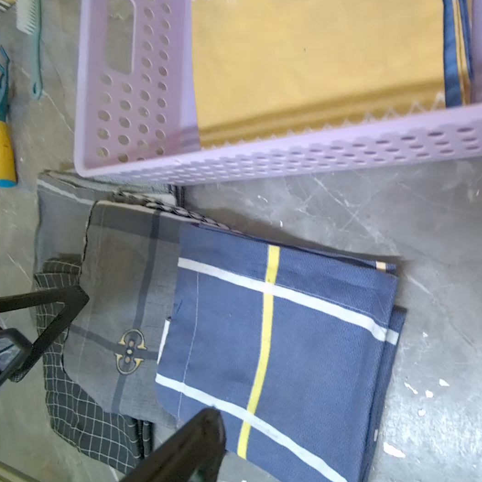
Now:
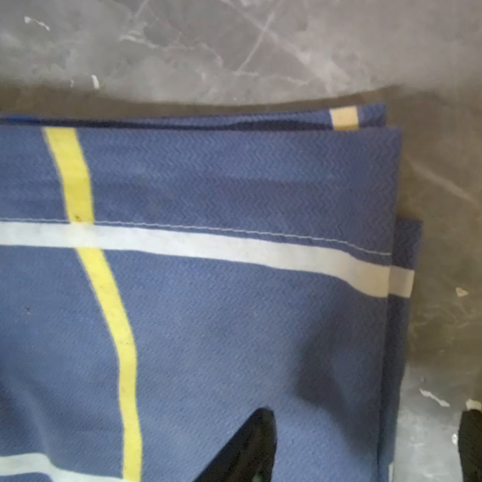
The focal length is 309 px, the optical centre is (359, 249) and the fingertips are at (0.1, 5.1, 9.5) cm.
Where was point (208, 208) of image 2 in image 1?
[321, 288]
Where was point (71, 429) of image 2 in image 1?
[228, 379]
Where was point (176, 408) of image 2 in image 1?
[284, 377]
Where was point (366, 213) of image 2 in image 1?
[382, 304]
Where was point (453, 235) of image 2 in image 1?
[422, 308]
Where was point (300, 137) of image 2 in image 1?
[363, 269]
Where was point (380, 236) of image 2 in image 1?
[385, 315]
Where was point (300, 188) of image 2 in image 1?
[360, 288]
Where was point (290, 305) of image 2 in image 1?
[345, 338]
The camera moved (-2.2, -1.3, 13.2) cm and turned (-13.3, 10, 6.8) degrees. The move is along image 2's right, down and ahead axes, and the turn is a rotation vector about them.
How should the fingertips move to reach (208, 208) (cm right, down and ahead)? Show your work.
Match in image 1: (321, 288)
Lens distortion: small
With the camera's turn undone = (321, 288) rotated by (13.3, -10, -6.8) degrees = (265, 224)
Shift in x = 265 - 208 = 57 px
Pixels from centre = 265 - 359 = -94 px
Depth = (focal length * move right - pixels from centre * move ahead) / shift = (309 * (-2.2) - (-94) * 13.2) / 57 = (-679.8 - (-1240.8)) / 57 = 561 / 57 = 9.8 cm
Right of the camera = (x - centre x) * depth / focal length = (208 - 359) * 9.8 / 309 = -4.8 cm
Down from the camera = (y - centre y) * depth / focal length = (208 - 249) * 9.8 / 309 = -1.3 cm
From the fingertips = (right, down, depth) - fingertips = (-4.8, -1.3, 9.8) - (0.1, 5.1, 9.5) = (-4.9, -6.4, 0.3) cm
If I closed now, would that point be between the fingertips? no
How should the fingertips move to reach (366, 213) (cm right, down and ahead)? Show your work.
Match in image 1: (382, 304)
Lens distortion: small
With the camera's turn undone = (382, 304) rotated by (13.3, -10, -6.8) degrees = (330, 232)
Shift in x = 330 - 366 = -36 px
Pixels from centre = 330 - 359 = -29 px
Depth = (focal length * move right - pixels from centre * move ahead) / shift = (309 * (-2.2) - (-29) * 13.2) / (-36) = (-679.8 - (-382.8)) / (-36) = -297 / (-36) = 8.2 cm
Right of the camera = (x - centre x) * depth / focal length = (366 - 359) * 8.2 / 309 = 0.2 cm
Down from the camera = (y - centre y) * depth / focal length = (213 - 249) * 8.2 / 309 = -1.0 cm
From the fingertips = (right, down, depth) - fingertips = (0.2, -1.0, 8.2) - (0.1, 5.1, 9.5) = (0.1, -6.1, -1.3) cm
If I closed now, would that point be between the fingertips? no
